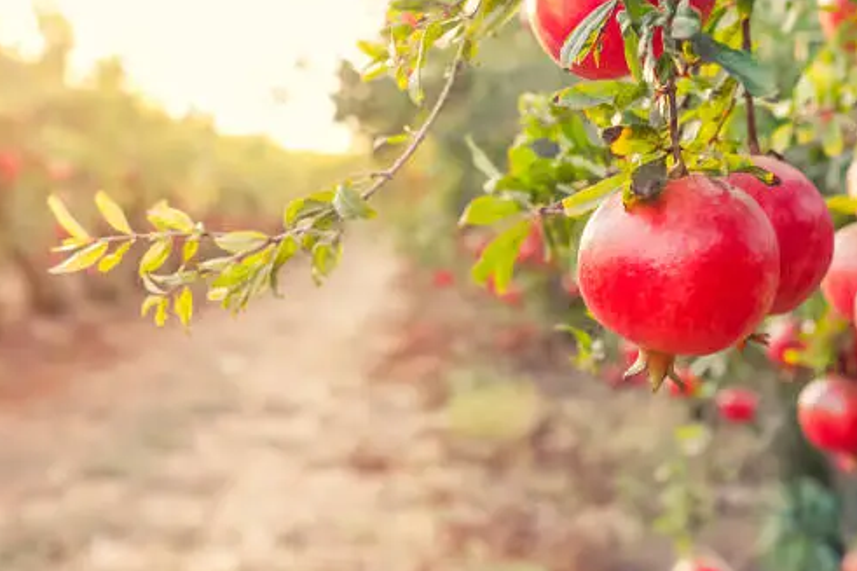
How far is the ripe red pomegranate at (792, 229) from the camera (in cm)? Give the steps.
Endpoints: (752, 155), (799, 305)
Actual size ≈ 10.6 cm
Size in the image = √((799 - 752)² + (305 - 155)²) = 157 px
Focal length ≈ 1000 px
Distance from the camera = focal length · actual size / size in the image = 1000 · 10.6 / 157 = 67.5 cm
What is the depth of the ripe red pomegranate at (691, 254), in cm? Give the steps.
Endpoints: (577, 265), (780, 265)
Actual size ≈ 11.8 cm
Size in the image = 780 - 577 = 203 px
Distance from the camera = focal length · actual size / size in the image = 1000 · 11.8 / 203 = 58.1 cm
